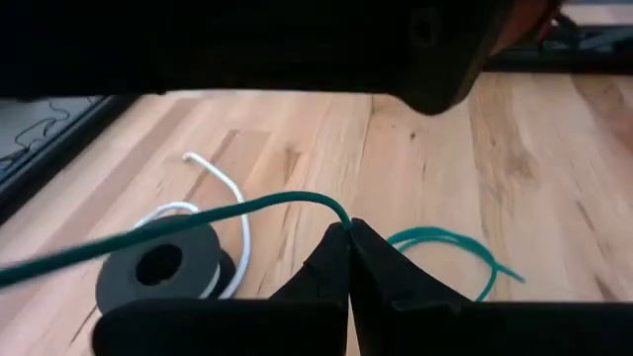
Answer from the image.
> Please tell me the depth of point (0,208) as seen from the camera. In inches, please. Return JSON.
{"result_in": 10.0}
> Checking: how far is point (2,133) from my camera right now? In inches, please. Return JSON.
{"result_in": 67.5}
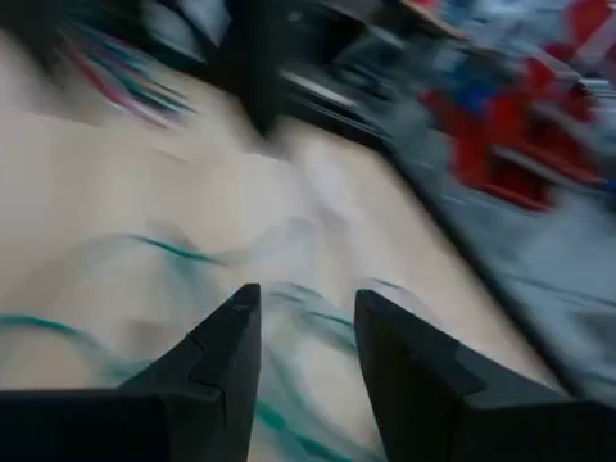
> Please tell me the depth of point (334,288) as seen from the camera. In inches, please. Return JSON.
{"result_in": 11.9}
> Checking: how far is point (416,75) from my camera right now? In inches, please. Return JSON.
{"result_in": 138.1}
